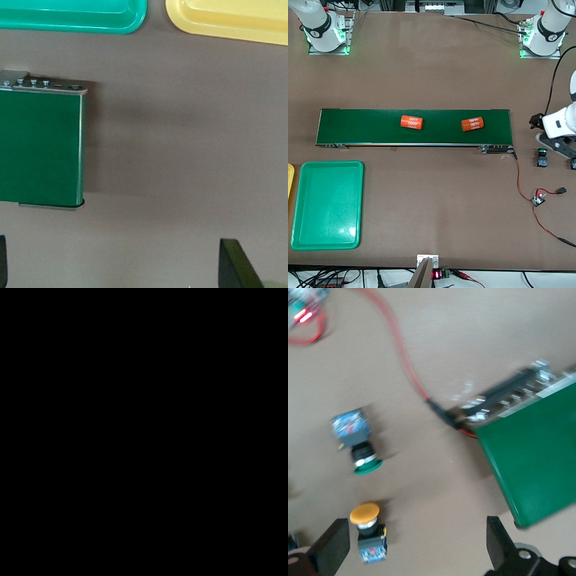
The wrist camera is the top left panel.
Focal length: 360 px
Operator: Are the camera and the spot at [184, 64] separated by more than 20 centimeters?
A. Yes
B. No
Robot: A
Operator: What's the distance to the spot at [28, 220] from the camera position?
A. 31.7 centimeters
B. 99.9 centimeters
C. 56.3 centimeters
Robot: C
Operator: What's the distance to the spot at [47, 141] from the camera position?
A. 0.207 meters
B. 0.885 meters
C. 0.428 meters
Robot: C
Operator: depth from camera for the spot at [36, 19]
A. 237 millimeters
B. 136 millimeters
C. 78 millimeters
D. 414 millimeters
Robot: D
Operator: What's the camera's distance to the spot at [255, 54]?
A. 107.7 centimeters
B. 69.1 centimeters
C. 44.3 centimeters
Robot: C
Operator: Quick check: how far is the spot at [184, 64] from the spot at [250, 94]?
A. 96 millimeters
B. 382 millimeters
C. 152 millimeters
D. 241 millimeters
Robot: A
